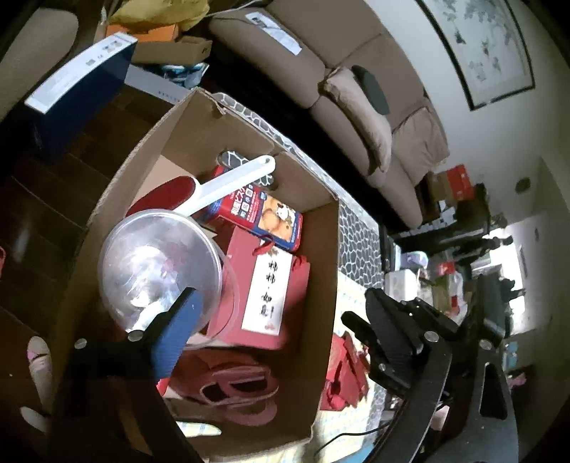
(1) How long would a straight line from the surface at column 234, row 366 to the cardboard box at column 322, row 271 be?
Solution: The surface at column 234, row 366 and the cardboard box at column 322, row 271 are 6.4 inches apart.
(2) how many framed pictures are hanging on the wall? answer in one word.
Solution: one
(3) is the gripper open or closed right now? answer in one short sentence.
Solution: the gripper is open.
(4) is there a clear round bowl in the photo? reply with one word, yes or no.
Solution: yes
